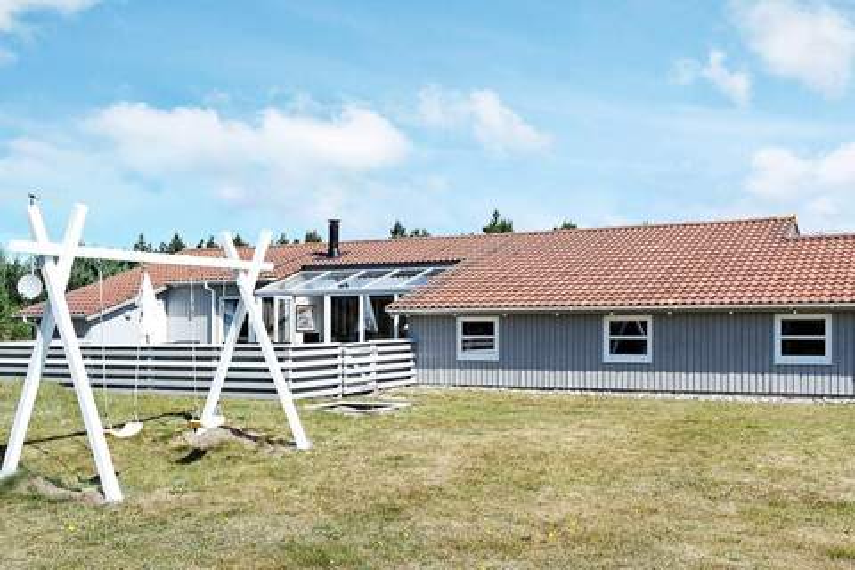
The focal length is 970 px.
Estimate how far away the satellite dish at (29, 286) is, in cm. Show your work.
Edges: (29, 273), (29, 300)
Physical span ≈ 30.7 cm
Apparent span = 300 − 273 = 27 px
Depth = focal length × physical span ÷ apparent span = 970 × 30.7 ÷ 27 = 1102.9 cm
